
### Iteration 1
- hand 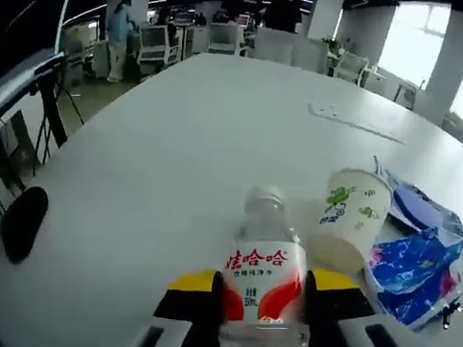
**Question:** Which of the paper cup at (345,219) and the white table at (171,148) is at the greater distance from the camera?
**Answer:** the white table


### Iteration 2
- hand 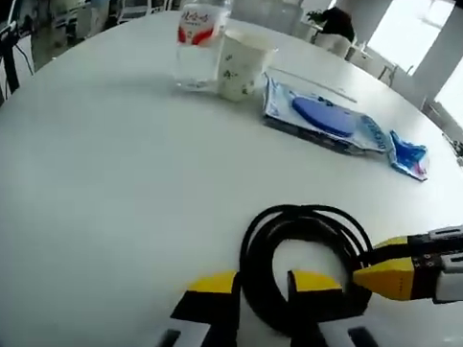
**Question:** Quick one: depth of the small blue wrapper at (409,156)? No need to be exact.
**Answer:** roughly 11 inches

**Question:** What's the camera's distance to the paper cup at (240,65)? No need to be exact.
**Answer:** roughly 8 inches

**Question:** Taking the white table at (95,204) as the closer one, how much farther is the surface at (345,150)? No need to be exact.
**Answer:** roughly 4 inches

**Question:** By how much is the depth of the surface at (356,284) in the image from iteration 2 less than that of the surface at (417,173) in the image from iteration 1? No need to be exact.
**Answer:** 7 inches

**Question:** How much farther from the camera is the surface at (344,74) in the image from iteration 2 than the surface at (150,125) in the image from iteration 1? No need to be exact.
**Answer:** 9 inches

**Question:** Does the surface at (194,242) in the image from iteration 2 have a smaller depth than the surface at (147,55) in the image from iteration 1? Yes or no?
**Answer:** yes

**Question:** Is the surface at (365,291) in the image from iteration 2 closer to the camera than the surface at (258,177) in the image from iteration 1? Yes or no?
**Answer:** yes

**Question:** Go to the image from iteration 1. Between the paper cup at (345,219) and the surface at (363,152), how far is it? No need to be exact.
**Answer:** roughly 10 inches

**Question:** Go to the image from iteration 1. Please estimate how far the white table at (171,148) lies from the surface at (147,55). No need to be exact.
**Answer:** roughly 111 inches

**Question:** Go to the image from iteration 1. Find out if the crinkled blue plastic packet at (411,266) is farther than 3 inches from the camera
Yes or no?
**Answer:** yes

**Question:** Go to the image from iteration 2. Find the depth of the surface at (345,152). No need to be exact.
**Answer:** roughly 9 inches

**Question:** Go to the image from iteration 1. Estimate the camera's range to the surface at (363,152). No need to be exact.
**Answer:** roughly 13 inches

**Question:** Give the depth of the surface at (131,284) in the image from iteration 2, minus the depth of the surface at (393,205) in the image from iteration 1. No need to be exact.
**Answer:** -4 inches

